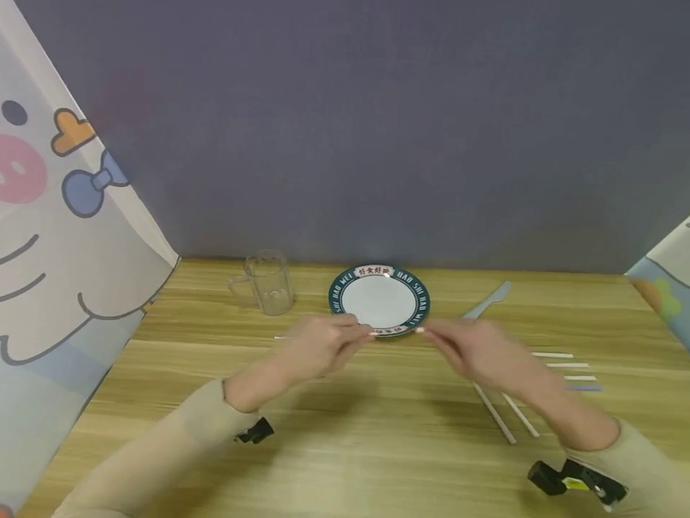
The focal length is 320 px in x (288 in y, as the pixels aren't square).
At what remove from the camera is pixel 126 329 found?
602 millimetres

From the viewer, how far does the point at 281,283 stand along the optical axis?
0.605 metres

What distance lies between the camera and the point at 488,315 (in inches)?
25.08

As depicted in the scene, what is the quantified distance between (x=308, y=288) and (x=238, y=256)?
200 millimetres

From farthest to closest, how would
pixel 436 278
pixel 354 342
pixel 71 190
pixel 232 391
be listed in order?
pixel 436 278 → pixel 71 190 → pixel 354 342 → pixel 232 391

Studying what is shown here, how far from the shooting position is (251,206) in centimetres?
72.2

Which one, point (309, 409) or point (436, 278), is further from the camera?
point (436, 278)

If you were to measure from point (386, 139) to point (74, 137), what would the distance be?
572mm

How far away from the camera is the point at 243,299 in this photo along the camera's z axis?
601mm

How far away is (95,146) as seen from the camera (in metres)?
0.494

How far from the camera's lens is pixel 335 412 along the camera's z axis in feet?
1.611

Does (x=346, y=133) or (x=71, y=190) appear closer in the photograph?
(x=71, y=190)

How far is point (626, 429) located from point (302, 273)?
55.4 cm

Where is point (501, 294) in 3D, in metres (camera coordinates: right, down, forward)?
(0.317, 0.081, 0.672)

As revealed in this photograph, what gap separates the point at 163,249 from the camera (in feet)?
2.222

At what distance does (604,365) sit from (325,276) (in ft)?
1.722

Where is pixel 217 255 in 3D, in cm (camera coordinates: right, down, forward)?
(-30.5, -0.9, 76.0)

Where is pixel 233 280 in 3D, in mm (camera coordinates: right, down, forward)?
(-201, 43, 577)

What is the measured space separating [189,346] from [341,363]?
32.5cm

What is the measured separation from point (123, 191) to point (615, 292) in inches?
38.22

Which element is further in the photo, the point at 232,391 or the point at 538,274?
the point at 538,274

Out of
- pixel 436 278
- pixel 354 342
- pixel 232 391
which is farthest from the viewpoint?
pixel 436 278

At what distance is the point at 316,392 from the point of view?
51.1 cm
